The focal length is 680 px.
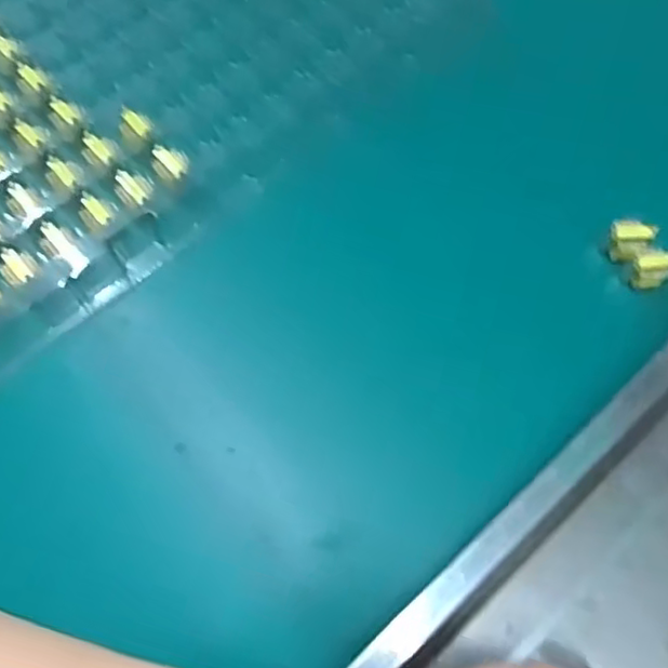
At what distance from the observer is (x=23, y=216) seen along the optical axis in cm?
33.8

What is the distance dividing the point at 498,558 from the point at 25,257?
256 mm

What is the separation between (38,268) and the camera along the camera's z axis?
32.4cm

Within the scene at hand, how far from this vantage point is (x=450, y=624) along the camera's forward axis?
272 mm

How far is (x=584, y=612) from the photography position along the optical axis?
28.5 cm

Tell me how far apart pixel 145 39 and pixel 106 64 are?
0.087 ft

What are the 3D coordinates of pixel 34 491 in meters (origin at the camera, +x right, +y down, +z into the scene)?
(-0.159, 0.083, 0.351)

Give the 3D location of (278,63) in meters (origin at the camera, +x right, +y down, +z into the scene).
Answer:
(-0.032, -0.150, 0.387)

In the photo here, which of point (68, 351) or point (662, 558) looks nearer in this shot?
point (662, 558)

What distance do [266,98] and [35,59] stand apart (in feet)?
0.422

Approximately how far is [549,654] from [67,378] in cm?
25.8

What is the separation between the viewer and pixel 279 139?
372 mm

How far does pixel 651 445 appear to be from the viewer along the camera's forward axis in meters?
0.312

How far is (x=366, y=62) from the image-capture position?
0.392 metres

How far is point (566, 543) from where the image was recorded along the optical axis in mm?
293

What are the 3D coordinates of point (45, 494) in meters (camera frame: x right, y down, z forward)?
(-0.154, 0.086, 0.356)

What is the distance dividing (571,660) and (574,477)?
7.6cm

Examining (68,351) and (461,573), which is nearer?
(461,573)

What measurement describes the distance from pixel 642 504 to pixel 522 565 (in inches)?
2.50

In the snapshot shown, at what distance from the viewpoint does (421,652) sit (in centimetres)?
26.4
